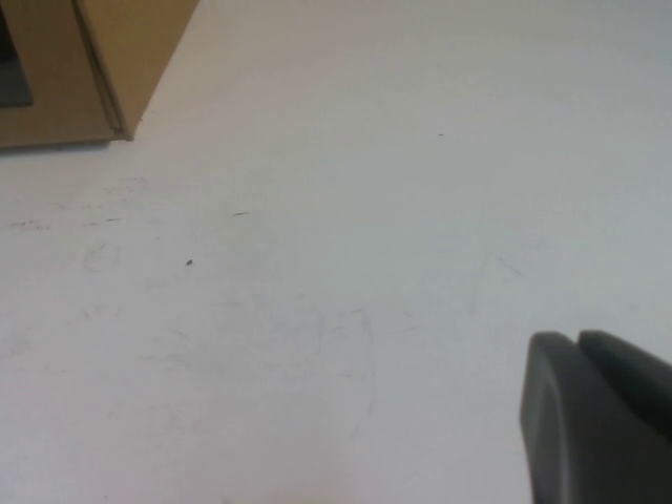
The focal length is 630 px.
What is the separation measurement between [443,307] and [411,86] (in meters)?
0.226

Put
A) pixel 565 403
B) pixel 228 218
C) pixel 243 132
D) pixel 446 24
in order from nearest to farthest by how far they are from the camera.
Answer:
pixel 565 403, pixel 228 218, pixel 243 132, pixel 446 24

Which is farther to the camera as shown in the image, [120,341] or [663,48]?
[663,48]

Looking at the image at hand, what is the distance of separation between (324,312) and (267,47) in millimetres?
320

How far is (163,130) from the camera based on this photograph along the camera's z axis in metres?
0.455

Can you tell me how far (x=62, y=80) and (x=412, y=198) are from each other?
9.27 inches

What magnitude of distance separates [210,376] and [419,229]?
0.459 feet

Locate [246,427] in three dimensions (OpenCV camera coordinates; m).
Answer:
(-0.034, 0.070, 0.265)

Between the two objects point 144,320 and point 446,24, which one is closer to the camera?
point 144,320

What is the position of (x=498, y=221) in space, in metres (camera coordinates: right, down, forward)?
(0.094, -0.021, 0.350)

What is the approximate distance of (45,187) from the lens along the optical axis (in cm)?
41.3

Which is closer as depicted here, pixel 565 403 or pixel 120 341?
pixel 565 403

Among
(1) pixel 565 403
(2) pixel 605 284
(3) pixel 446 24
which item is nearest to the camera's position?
(1) pixel 565 403

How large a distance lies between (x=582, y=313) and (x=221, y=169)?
23.5 centimetres

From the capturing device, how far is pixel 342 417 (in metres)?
0.264

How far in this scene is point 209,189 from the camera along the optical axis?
15.60 inches

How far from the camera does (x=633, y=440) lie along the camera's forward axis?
60 mm

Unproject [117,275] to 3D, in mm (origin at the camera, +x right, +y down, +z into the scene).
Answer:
(-114, 9, 344)

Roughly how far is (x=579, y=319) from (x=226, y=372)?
0.163 meters

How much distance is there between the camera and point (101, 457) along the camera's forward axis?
0.857 feet

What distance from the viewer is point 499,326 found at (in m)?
0.294

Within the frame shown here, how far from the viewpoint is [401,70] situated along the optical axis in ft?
1.619

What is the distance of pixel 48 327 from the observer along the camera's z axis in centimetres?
32.0
